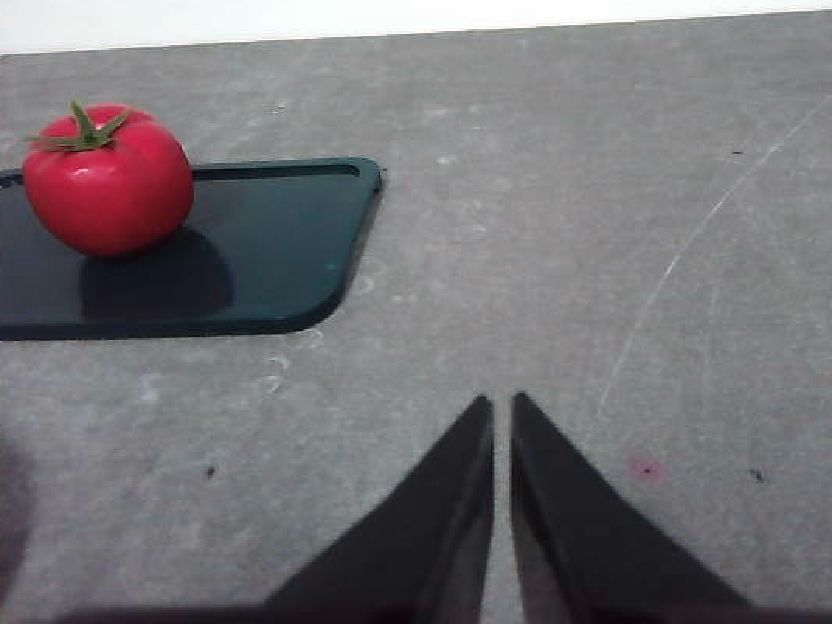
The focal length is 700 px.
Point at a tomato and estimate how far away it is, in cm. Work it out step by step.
Position in the image: (107, 174)
Edge pixels: (58, 119), (157, 239)
Span in pixels = √((157 - 58)² + (239 - 119)²) = 156 px
Actual span ≈ 8.0 cm
Distance from the camera = focal length × actual span / span in pixels = 700 × 8.0 / 156 = 35.9 cm
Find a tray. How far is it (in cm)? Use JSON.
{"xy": [260, 258], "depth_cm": 36.5}
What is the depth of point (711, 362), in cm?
28.8
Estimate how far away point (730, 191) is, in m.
0.401
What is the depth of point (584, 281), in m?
0.338
